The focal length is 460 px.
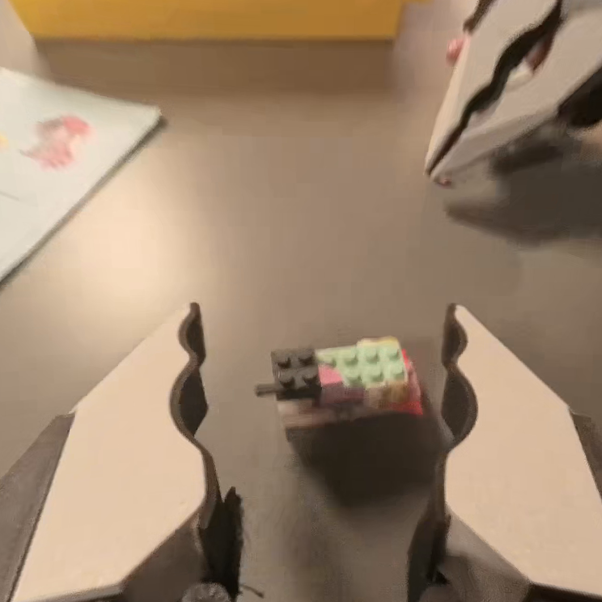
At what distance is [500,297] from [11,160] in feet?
0.923

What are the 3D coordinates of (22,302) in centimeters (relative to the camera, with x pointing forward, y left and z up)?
(22.4, 12.9, -0.3)

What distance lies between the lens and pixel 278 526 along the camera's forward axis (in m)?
0.160

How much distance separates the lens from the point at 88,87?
0.330 m

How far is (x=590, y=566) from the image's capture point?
0.057 meters

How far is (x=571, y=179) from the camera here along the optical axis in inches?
10.77

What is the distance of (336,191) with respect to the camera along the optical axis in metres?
0.269

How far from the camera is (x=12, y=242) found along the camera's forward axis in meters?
0.245

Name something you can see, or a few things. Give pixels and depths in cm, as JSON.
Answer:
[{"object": "small lego build", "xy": [344, 377], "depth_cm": 16.1}, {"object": "grey table", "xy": [285, 193], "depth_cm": 26.8}]

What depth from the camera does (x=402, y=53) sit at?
14.12 inches

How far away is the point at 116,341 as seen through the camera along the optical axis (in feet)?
0.690

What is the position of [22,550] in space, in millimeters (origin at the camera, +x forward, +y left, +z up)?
(64, 40, -36)

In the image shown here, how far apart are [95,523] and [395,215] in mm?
222
